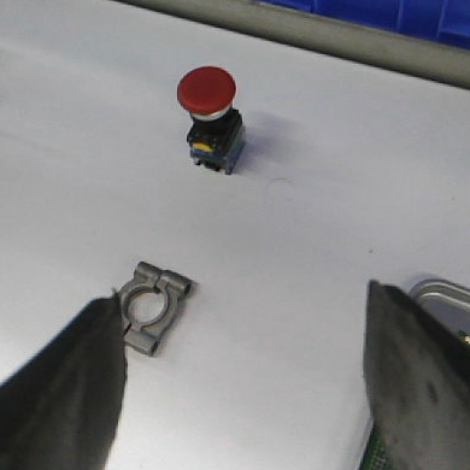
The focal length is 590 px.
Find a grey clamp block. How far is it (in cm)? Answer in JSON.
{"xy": [144, 336], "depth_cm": 35.9}
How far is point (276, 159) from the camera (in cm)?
42.9
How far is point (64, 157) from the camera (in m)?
0.452
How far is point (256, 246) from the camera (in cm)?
39.5
